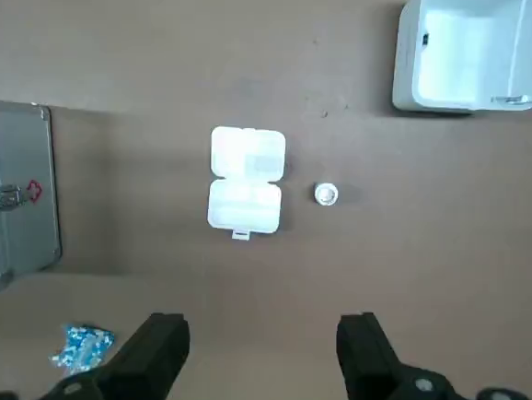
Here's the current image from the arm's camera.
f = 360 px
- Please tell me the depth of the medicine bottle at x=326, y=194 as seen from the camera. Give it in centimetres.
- approx. 52.1 cm
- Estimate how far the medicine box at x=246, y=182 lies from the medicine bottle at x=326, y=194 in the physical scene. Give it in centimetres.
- approx. 12.3 cm
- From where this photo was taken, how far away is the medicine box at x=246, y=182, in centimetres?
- approx. 54.3 cm
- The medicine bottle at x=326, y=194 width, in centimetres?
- approx. 3.5 cm
